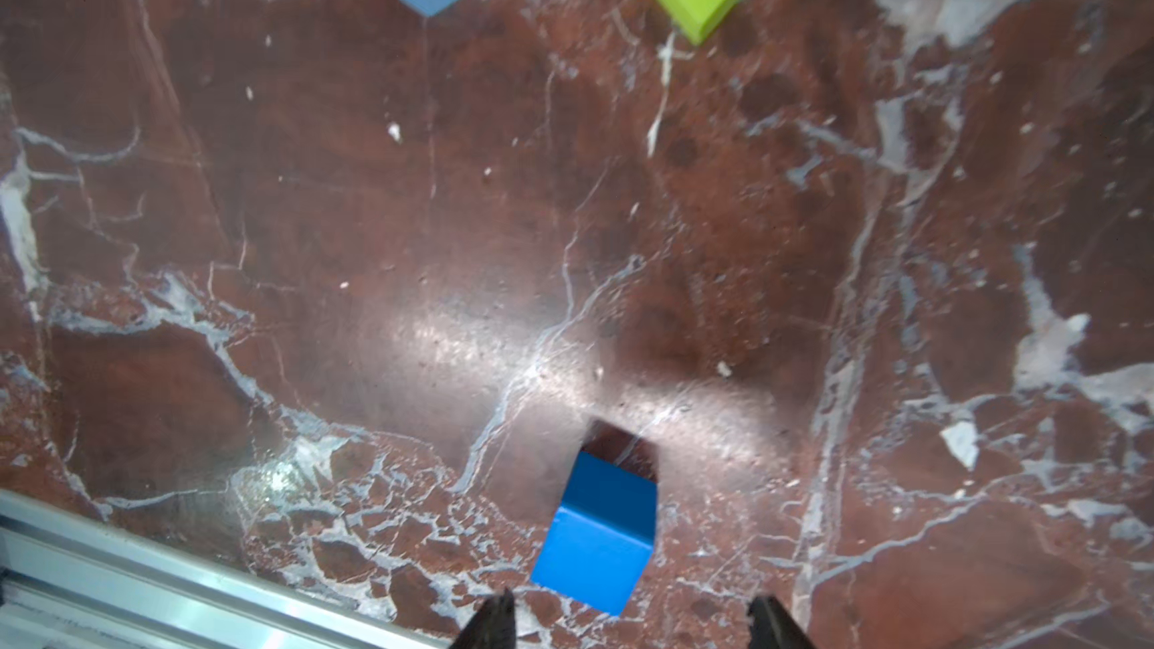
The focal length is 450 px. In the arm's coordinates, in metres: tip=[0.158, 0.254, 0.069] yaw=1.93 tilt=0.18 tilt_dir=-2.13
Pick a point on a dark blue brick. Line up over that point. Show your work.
Dark blue brick: pixel (600, 537)
Going straight down, the gripper lands at: (655, 454)
Offset right in the picture ≈ -0.013 m
Offset up in the picture ≈ -0.009 m
Picture right, in the arm's axes = (cos(yaw), sin(yaw)) = (cos(1.93), sin(1.93)) = (-0.352, 0.936)
Picture up, in the arm's axes = (-sin(yaw), cos(yaw)) = (-0.936, -0.352)
Move = offset right * picture right + offset up * picture up = -0.013 * (-0.352, 0.936) + (-0.009) * (-0.936, -0.352) = (0.013, -0.009) m
Target = tip + move = (0.158, 0.254) + (0.013, -0.009) = (0.171, 0.245) m
Distance to move = sqrt(0.013^2 + (-0.009)^2) = 0.016 m
Lined up already (within 0.02 m)? 0.016 < 0.02, so yes
